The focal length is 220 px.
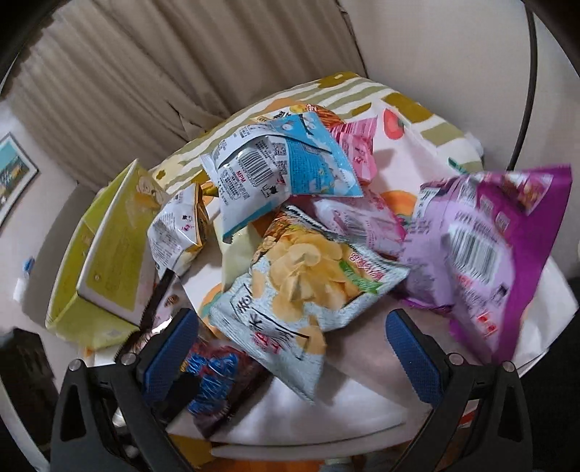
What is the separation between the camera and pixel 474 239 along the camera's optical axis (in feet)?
0.254

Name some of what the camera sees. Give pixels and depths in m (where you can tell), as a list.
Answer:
- fruit-print tablecloth (326, 410): 0.134 m
- yellow-green carton (105, 251): 0.214 m
- pale blue potato chip bag (301, 287): 0.130 m
- purple bag (489, 251)

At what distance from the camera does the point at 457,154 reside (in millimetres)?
406

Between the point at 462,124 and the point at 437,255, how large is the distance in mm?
843

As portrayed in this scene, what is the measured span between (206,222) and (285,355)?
179 mm

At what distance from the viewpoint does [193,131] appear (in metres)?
1.190

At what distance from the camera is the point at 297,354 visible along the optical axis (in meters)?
0.126

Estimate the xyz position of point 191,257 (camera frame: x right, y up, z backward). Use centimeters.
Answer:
(-12.5, -1.2, -26.2)

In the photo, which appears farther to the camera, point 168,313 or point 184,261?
point 184,261

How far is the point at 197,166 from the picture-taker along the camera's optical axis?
957 millimetres

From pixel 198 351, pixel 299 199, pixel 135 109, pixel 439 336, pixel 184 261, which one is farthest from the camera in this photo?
pixel 135 109

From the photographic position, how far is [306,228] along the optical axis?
157 mm

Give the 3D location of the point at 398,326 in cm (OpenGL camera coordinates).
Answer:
(5.3, -3.9, -9.6)

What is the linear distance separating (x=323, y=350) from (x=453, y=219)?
0.332 ft

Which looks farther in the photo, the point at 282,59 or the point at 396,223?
the point at 282,59

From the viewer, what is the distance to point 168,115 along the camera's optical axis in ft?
3.460

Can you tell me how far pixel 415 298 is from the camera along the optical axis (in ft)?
0.410

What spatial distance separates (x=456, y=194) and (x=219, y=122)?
4.664 ft
